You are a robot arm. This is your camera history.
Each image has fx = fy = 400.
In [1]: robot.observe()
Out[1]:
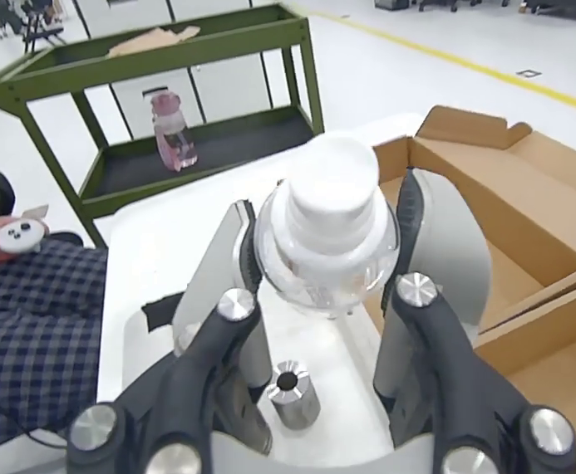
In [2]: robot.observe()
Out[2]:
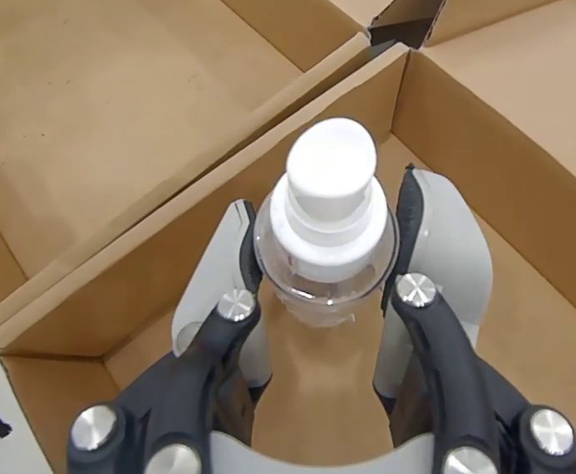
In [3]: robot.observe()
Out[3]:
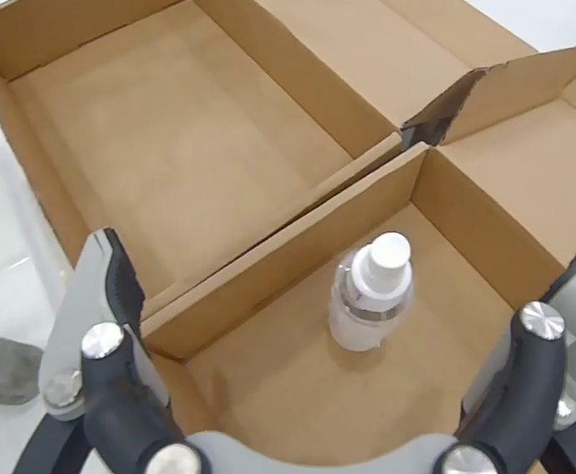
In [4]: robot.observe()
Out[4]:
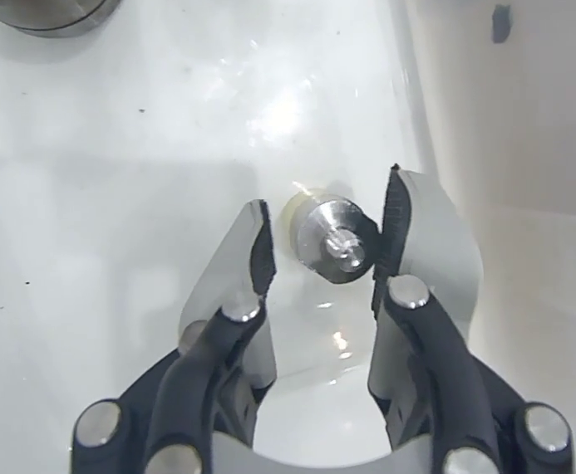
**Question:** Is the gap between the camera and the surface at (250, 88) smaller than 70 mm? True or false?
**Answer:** False

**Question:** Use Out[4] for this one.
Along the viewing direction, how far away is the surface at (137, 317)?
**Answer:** Approx. 160 mm

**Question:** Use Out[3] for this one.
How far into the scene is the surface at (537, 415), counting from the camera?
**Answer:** Approx. 67 mm

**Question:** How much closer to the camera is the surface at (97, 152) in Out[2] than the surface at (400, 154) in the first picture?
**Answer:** 320 mm

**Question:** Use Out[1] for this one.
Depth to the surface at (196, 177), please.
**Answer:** Approx. 1021 mm

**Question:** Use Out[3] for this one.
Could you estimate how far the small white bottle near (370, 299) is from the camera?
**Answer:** Approx. 168 mm

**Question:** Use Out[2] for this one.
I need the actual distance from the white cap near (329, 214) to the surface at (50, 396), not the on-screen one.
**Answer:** Approx. 144 mm

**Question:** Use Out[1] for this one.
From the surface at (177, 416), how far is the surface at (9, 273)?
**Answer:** Approx. 757 mm

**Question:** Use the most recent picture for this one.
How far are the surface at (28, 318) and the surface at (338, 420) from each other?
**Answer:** Approx. 127 mm

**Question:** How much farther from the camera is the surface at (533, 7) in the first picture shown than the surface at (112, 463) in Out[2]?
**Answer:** 2984 mm

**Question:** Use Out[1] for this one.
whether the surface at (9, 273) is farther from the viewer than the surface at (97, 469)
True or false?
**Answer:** True

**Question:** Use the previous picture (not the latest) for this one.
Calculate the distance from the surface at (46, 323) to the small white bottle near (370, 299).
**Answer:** Approx. 240 mm

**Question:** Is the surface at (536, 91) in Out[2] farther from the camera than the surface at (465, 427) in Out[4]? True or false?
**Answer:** True

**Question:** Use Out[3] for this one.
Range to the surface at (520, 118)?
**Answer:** Approx. 292 mm

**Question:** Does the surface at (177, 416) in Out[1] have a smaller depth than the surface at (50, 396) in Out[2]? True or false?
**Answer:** True

